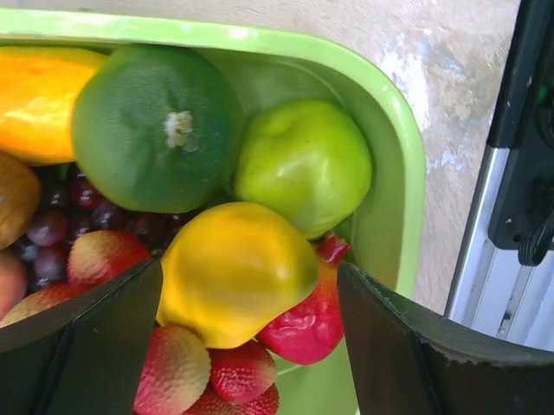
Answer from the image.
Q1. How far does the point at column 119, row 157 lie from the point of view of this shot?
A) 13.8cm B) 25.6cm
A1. A

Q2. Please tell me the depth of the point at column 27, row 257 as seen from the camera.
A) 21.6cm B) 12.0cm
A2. A

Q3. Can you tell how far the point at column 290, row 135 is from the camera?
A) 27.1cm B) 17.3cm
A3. B

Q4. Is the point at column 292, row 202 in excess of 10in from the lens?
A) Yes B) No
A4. B

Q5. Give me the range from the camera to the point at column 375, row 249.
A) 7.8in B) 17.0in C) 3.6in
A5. A

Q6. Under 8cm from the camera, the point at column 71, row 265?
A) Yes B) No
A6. B

